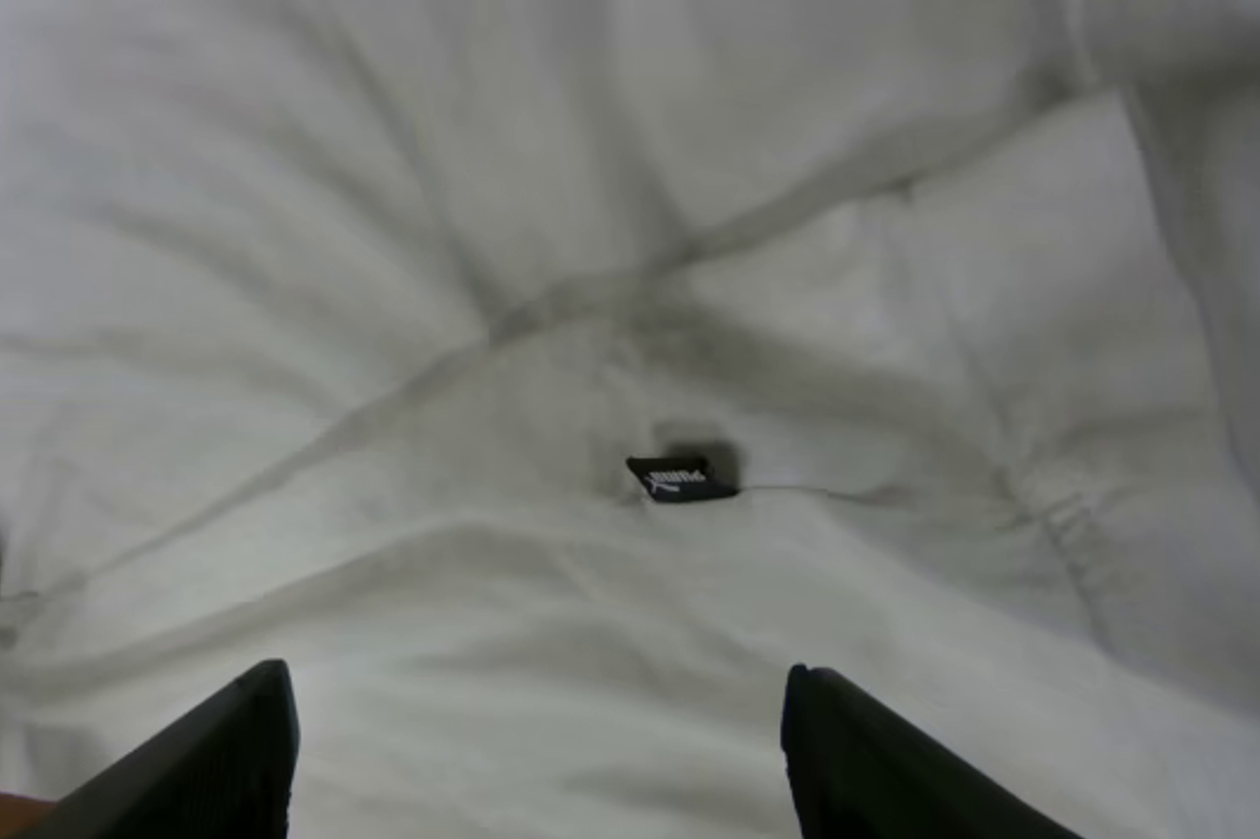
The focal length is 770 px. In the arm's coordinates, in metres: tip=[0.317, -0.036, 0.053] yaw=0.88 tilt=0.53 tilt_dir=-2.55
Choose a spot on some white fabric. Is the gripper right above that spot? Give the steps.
White fabric: pixel (295, 271)
Going straight down, the gripper lands at: (720, 521)
Offset right in the image: about -0.113 m
Offset up in the image: about 0.043 m
Image right, in the arm's axes = (cos(yaw), sin(yaw)) = (cos(0.88), sin(0.88)) = (0.637, 0.771)
Image up, in the arm's axes = (-sin(yaw), cos(yaw)) = (-0.771, 0.637)
Move = offset right * image right + offset up * image up = -0.113 * (0.637, 0.771) + 0.043 * (-0.771, 0.637) = (-0.105, -0.060) m
Target = tip + move = (0.317, -0.036) + (-0.105, -0.060) = (0.212, -0.096) m
Distance to move = sqrt((-0.105)^2 + (-0.060)^2) = 0.121 m
Lined up (within 0.02 m)? 0.121 >= 0.02, so no
